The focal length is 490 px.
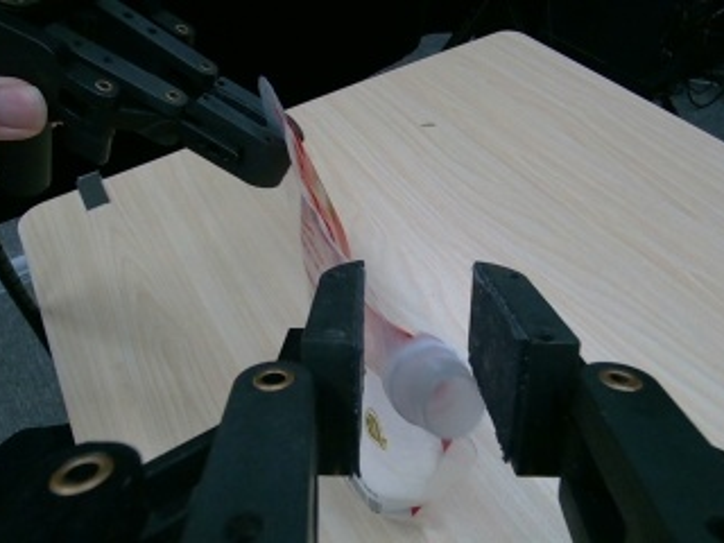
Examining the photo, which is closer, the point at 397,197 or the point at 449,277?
the point at 449,277

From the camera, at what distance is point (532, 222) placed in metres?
0.407

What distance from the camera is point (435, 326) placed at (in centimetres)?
34.9

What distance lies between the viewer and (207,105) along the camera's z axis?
0.588 ft

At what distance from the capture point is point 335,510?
278 millimetres

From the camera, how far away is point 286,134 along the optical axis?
0.614ft

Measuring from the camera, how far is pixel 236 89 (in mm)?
203

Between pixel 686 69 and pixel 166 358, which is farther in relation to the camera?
pixel 686 69

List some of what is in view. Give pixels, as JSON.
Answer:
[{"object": "spout cap", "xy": [428, 385]}]

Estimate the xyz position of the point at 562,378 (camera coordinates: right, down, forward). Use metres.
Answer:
(0.031, 0.016, 0.074)

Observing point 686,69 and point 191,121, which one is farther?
point 686,69

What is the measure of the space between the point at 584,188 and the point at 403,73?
0.828 ft

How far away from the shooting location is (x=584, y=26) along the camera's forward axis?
1390 millimetres

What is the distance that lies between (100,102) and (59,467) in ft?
0.461

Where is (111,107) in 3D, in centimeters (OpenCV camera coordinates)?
(-8.3, -5.5, 16.5)

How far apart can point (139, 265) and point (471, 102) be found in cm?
36.4

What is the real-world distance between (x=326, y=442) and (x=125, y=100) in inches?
5.82

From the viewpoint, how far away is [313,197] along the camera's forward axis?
0.184m
